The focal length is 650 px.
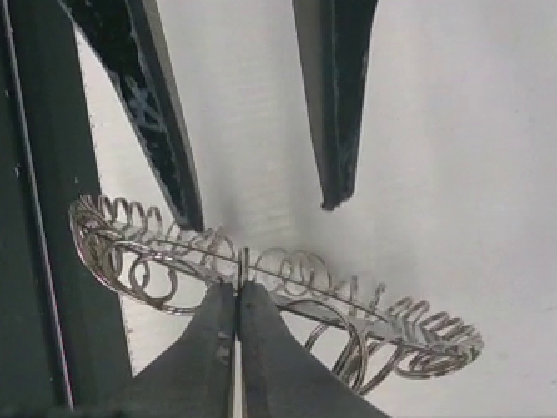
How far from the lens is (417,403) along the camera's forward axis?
0.30 metres

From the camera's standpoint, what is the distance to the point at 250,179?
0.32m

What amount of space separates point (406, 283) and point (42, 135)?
0.19 m

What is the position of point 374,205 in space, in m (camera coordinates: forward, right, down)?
(0.313, 0.045, -0.001)

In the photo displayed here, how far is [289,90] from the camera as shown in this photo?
1.046 feet

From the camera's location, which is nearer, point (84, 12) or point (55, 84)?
point (84, 12)

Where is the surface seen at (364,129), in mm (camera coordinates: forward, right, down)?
(316, 41, -38)

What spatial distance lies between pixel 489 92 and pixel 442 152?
0.04m

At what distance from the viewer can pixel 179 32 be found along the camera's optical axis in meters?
0.32

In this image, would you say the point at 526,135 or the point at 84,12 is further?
the point at 526,135

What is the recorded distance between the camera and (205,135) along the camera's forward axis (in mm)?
317

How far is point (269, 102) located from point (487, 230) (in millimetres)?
121

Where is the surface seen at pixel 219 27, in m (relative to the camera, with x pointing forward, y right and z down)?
(0.322, -0.030, -0.090)

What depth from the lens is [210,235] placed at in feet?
1.01

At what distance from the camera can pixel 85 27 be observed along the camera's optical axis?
103 mm

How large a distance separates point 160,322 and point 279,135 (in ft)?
0.35

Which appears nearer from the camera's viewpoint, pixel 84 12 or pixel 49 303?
pixel 84 12

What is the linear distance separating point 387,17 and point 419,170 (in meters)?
0.08

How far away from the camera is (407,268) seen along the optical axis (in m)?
0.31

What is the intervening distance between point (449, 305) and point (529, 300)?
0.04 meters

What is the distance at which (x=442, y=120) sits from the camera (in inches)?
12.48
